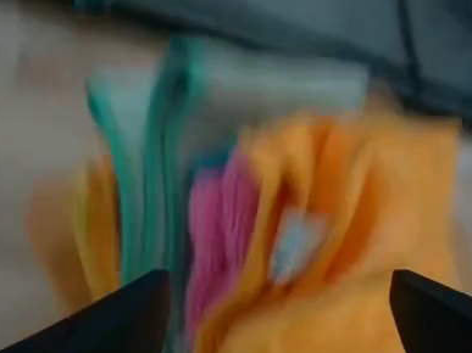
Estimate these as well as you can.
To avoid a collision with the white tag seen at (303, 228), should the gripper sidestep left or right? Left
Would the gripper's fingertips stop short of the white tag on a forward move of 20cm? No
